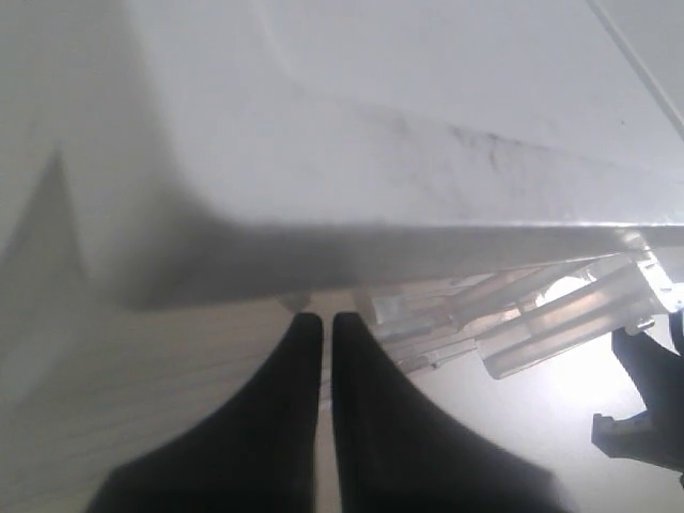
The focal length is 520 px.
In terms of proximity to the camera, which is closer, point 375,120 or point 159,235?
point 159,235

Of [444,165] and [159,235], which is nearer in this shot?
[159,235]

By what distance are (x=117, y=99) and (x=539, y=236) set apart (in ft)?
0.283

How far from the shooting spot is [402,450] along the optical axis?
2.47 inches

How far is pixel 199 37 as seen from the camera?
0.215 ft

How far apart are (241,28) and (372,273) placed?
0.044 metres

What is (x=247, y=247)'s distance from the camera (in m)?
0.061

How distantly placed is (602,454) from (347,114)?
0.578m

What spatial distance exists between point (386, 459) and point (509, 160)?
0.069 meters

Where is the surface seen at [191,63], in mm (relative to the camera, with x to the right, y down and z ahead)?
(-17, -20, 62)

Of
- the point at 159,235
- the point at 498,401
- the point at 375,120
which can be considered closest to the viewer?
the point at 159,235

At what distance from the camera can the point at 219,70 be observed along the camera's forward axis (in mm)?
65

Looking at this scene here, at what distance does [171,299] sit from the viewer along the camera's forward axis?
0.222ft

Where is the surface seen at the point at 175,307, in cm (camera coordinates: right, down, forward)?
(-2.2, 1.0, 7.1)

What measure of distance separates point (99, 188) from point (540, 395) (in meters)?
0.534

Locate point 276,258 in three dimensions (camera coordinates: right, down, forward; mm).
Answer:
(-8, 3, 67)

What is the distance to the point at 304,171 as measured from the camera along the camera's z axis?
6.6cm

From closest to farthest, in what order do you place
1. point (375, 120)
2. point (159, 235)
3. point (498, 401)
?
point (159, 235) → point (375, 120) → point (498, 401)

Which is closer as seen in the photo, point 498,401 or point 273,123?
point 273,123

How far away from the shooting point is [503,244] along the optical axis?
106 millimetres

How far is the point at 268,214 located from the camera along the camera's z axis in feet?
0.196

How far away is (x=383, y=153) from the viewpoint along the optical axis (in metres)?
0.078
